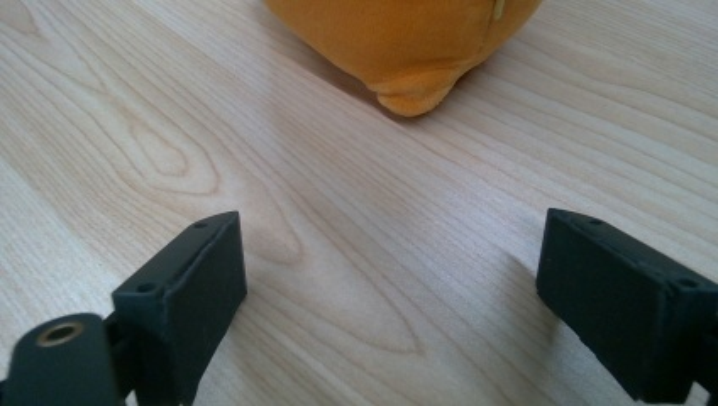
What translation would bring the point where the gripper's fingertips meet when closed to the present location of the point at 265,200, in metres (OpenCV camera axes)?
(-0.038, -0.007, 0.003)

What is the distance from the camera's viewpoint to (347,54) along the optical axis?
0.372ft

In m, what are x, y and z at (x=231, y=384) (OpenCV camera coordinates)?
(-0.032, 0.045, 0.091)

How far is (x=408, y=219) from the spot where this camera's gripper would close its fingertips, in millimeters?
7

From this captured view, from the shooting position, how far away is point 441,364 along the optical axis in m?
0.093

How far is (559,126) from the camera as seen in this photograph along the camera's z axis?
0.425ft

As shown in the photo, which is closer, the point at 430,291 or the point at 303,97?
the point at 430,291

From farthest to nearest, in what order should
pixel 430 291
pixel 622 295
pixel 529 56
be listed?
pixel 529 56 > pixel 430 291 > pixel 622 295

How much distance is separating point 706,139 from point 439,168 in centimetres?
9.5

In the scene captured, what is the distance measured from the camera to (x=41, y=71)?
14.3 cm

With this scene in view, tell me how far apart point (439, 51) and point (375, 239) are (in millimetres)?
57

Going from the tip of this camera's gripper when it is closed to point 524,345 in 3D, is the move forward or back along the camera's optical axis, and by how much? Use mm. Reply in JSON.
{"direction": "back", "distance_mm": 17}

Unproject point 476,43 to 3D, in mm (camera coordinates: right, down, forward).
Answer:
(34, -46, 106)

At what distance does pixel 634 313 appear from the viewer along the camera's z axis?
2.42 inches

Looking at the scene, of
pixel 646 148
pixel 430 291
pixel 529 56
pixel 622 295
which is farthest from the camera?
pixel 529 56

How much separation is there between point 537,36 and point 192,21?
0.482 ft

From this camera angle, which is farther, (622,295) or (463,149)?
(463,149)

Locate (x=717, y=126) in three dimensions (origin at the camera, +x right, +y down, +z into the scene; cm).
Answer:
(12.7, -2.7, 12.9)

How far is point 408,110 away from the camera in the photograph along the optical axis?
122 mm

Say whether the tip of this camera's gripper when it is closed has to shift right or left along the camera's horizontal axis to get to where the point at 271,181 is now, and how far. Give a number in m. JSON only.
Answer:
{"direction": "left", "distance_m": 0.037}

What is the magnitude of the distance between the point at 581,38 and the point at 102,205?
7.51 inches

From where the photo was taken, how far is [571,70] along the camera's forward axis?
0.469ft

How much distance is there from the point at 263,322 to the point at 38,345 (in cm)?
5.3

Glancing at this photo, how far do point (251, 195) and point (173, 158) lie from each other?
0.104 ft

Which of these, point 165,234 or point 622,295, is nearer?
point 622,295

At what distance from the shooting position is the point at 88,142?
126 mm

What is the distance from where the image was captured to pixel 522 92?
0.451ft
